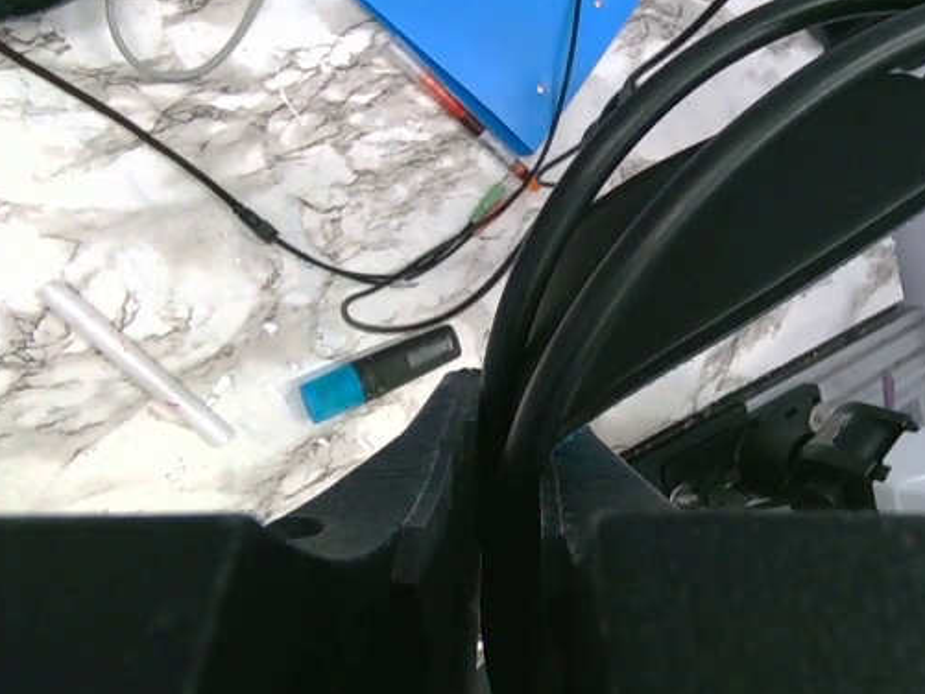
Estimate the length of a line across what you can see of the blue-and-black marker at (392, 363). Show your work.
Real size ≈ 10.6 cm
Opposite edges: (303, 406), (455, 334)
Apparent size = √((455 - 303)² + (406 - 334)²) = 168 px
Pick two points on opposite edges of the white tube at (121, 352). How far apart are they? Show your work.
Real size ≈ 12.3 cm
Opposite edges: (45, 287), (226, 441)
Apparent size = √((226 - 45)² + (441 - 287)²) = 238 px
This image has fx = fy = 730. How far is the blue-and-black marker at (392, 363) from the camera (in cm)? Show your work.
Depth = focal length · real size / apparent size = 730 · 10.6 / 168 = 46.1 cm
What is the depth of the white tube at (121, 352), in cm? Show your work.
Depth = focal length · real size / apparent size = 730 · 12.3 / 238 = 37.7 cm
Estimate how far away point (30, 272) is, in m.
0.367
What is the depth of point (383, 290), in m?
0.467
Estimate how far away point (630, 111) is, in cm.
11.2
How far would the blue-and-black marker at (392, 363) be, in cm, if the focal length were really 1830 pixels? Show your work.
Depth = focal length · real size / apparent size = 1830 · 10.6 / 168 = 115.5 cm
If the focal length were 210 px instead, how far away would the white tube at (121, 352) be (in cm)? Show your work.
Depth = focal length · real size / apparent size = 210 · 12.3 / 238 = 10.9 cm
